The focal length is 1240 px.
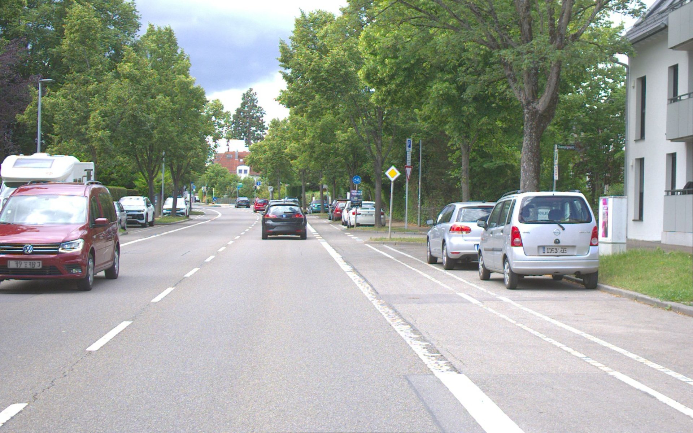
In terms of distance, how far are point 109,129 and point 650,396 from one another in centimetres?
4256

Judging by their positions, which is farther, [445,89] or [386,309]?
[445,89]

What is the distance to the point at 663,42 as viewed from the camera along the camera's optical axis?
42076mm

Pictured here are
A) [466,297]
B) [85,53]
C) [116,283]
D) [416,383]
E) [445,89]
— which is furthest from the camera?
[85,53]

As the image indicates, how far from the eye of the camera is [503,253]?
73.4 feet

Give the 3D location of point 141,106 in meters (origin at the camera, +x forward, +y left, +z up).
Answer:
(51.36, 8.41, 4.36)

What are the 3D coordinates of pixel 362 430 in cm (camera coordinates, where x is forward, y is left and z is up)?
(833, -12, -146)

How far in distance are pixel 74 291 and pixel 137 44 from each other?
44.3 m

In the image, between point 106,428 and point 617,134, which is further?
point 617,134

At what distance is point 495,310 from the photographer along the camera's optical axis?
1744 cm

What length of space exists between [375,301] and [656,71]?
1054 inches

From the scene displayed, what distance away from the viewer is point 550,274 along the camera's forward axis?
820 inches

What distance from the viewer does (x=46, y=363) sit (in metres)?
11.5

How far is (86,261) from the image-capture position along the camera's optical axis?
20249 millimetres

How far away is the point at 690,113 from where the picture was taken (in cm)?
3715

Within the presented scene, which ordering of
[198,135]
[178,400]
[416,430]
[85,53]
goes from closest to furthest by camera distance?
1. [416,430]
2. [178,400]
3. [85,53]
4. [198,135]

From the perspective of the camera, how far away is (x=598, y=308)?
1778 cm

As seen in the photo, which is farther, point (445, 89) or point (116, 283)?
point (445, 89)

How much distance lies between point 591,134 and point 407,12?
26.6 metres

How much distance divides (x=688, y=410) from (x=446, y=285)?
12935 mm

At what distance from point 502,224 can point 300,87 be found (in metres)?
36.1

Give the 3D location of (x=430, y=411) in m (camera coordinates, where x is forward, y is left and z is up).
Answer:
(9.07, -0.63, -1.45)

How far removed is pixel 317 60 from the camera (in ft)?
179
